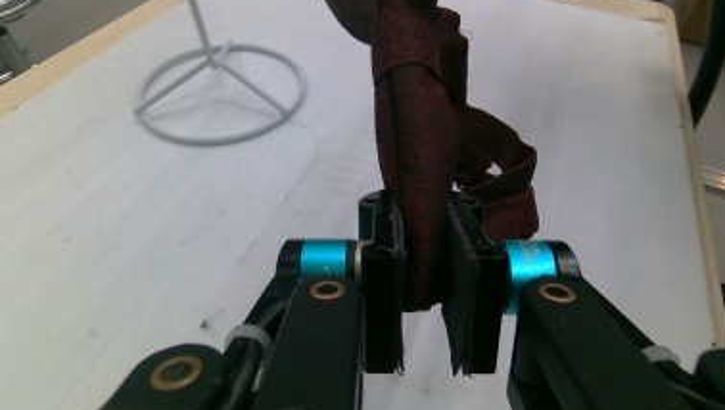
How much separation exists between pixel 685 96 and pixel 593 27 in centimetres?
12.8

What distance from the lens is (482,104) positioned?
35.2 centimetres

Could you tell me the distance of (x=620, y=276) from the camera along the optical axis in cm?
24.8

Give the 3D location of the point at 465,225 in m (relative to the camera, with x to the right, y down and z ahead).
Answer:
(0.022, 0.004, 0.089)

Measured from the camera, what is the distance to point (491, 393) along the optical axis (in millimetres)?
203

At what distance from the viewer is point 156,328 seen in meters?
0.223

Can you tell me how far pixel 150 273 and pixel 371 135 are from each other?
0.178 m

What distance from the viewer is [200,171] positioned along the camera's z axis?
0.973ft

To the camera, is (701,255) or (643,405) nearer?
(643,405)

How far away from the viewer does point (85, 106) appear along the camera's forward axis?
1.114 ft

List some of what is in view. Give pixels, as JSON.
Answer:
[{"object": "maroon cloth", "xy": [413, 148]}]

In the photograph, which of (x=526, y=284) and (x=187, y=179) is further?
(x=187, y=179)

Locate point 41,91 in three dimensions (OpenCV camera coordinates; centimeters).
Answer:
(-26.5, -9.4, 35.1)

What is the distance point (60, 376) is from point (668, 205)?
1.254 ft

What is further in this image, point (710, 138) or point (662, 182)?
point (710, 138)

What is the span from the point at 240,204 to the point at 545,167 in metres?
0.220

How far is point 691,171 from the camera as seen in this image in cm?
30.9

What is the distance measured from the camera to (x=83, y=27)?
5.400 feet
